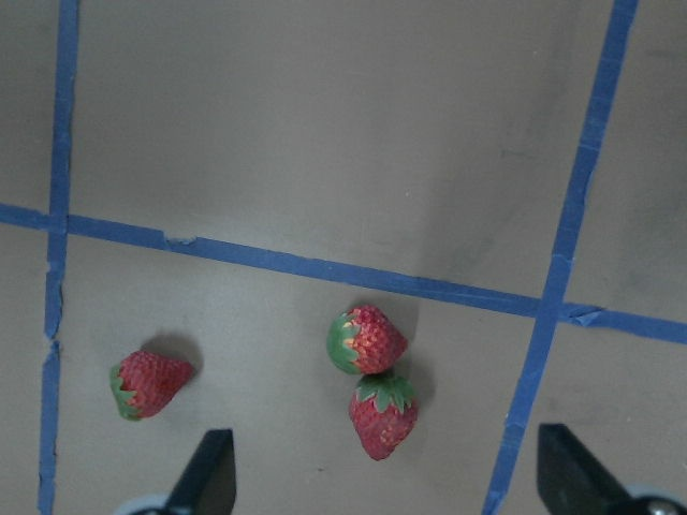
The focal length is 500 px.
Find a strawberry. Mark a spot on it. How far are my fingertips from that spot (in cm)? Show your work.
Where the fingertips would meet: at (383, 438), depth: about 16.0 cm
Strawberry: at (146, 380), depth: about 23.3 cm
Ahead = object depth - fingertip depth = 23.3 - 16.0 = 7.3 cm
Right of the fingertips: about -10.5 cm
Down from the fingertips: about -0.1 cm
Distance = sqrt(ahead^2 + right^2 + down^2) = sqrt(7.3^2 + (-10.5)^2 + (-0.1)^2) = 12.8 cm
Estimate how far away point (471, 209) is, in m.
0.229
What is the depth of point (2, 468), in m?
0.281
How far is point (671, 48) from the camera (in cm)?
20.9
